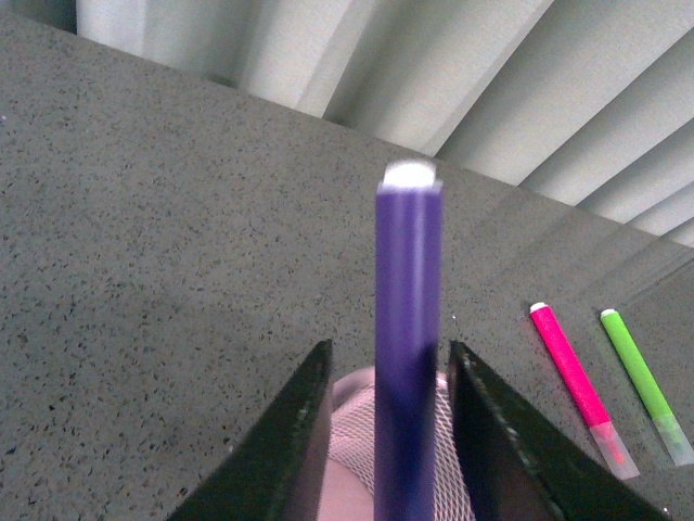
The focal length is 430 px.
If a ripple spread out evenly in all directions from the camera, which object would it pass first, the purple pen near [410, 194] or the pink pen near [618, 458]?
Answer: The purple pen
Quick one: tapping the pink pen near [618, 458] to move it nearer the purple pen near [410, 194]. right or left side, as seen in the image?
Answer: Right
To push the pink pen near [618, 458] off the farther of the photo's left and right edges, which side of it do I poke, left or right?
Answer: Right
If a depth map placed the purple pen near [410, 194] at the distance where the pink pen near [618, 458] really is, would the mapped distance for the purple pen near [410, 194] be too low or too high?
Answer: Too high
